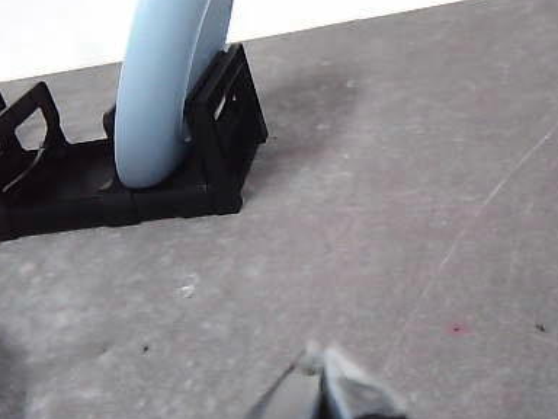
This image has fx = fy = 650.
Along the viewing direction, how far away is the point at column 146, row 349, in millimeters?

342

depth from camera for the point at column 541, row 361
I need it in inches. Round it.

11

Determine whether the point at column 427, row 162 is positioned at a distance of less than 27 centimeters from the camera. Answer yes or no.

no

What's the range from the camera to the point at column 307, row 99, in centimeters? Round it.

58

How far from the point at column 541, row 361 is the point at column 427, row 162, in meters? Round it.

0.19

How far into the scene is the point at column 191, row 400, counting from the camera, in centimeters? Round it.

30

